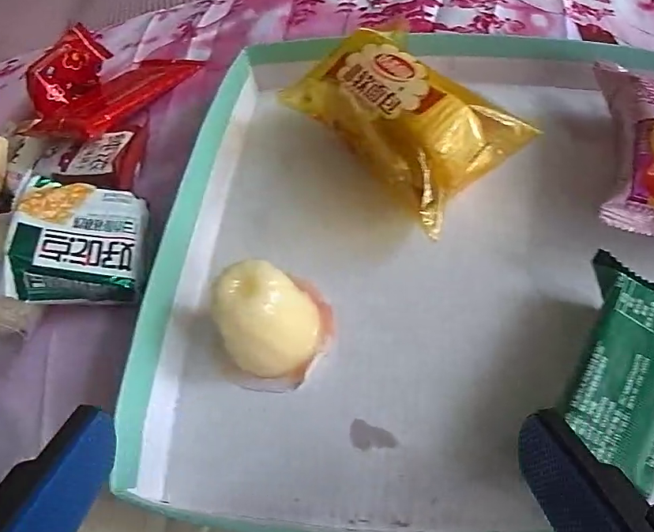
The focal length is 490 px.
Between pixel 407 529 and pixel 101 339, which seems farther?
pixel 101 339

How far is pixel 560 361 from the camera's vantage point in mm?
160

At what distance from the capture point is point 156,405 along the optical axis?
6.67 inches

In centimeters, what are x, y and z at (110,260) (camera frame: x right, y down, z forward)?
(-8.8, -0.2, 18.5)

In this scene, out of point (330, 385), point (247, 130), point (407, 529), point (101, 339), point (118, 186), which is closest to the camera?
point (407, 529)

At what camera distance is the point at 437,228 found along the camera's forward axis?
177 millimetres

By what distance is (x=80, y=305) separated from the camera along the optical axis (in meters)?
0.208

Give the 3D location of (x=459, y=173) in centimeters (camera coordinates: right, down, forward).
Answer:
(5.1, -3.5, 18.0)

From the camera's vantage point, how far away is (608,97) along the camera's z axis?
20.2 centimetres

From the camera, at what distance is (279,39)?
296mm

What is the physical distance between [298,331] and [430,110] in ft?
0.311

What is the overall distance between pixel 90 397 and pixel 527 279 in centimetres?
18.4

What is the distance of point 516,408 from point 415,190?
0.287 feet

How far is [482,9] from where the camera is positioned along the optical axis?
0.951ft

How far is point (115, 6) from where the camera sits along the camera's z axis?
0.418 m

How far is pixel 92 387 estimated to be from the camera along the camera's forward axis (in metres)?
0.184

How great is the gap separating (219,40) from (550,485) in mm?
327

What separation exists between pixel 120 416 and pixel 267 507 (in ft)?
0.192

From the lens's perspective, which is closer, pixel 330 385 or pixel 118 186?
pixel 330 385

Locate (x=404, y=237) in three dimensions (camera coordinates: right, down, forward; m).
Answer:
(0.032, -0.012, 0.198)

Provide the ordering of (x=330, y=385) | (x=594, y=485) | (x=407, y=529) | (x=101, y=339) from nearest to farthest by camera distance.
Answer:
(x=594, y=485), (x=407, y=529), (x=330, y=385), (x=101, y=339)

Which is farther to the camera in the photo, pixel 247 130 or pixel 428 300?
pixel 247 130

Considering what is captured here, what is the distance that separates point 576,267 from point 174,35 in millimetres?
320
